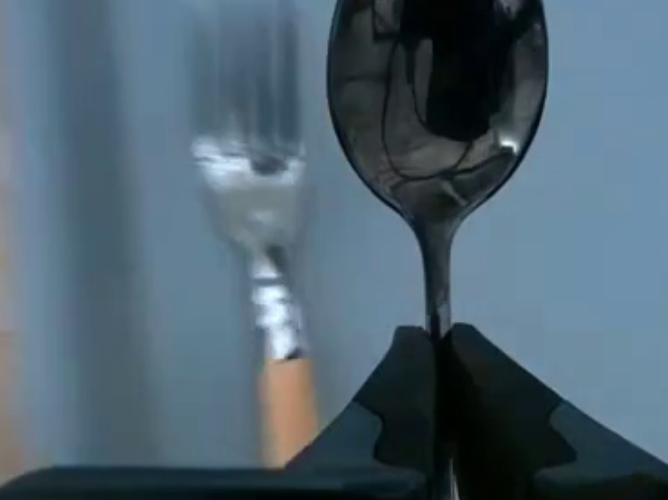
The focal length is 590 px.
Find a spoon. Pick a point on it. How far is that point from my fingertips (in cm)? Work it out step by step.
Where the fingertips would meet: at (430, 359), depth ≈ 11.0 cm
Spoon: at (437, 51), depth ≈ 9.8 cm
Forward = object depth − fingertip depth = 9.8 − 11.0 = -1.2 cm
Right of the fingertips ≈ 0.0 cm
Down from the fingertips ≈ -5.3 cm
Distance = √(forward² + right² + down²) = √((-1.2)² + 0.0² + (-5.3)²) = 5.4 cm
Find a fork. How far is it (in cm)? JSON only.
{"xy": [248, 149], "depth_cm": 15.0}
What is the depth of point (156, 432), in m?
0.13
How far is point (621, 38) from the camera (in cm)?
20.1
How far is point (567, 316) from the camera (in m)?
0.18
